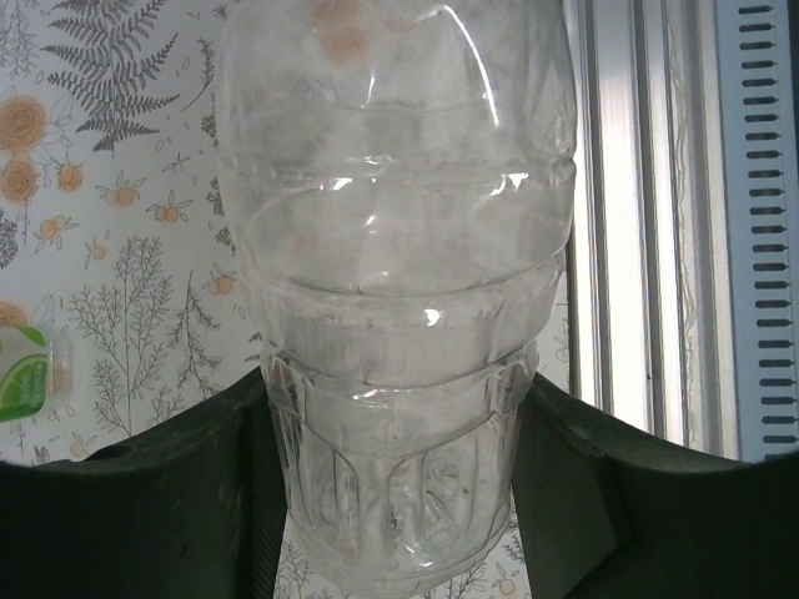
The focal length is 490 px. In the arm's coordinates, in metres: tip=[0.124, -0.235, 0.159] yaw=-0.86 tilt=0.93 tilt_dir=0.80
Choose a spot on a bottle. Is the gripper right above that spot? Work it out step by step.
Bottle: at (34, 352)
Going straight down, the gripper lands at: (398, 362)
Offset right in the image ≈ -0.239 m
Offset up in the image ≈ -0.004 m
Image right, in the arm's axes = (cos(yaw), sin(yaw)) = (cos(-0.86), sin(-0.86)) = (0.652, -0.758)
Image up, in the arm's axes = (-sin(yaw), cos(yaw)) = (0.758, 0.652)
Move = offset right * image right + offset up * image up = -0.239 * (0.652, -0.758) + (-0.004) * (0.758, 0.652) = (-0.159, 0.179) m
New position = tip + move = (0.124, -0.235) + (-0.159, 0.179) = (-0.035, -0.056) m
Length of the move = sqrt((-0.159)^2 + 0.179^2) = 0.239 m
Lined up (within 0.02 m)? 0.239 >= 0.02, so no
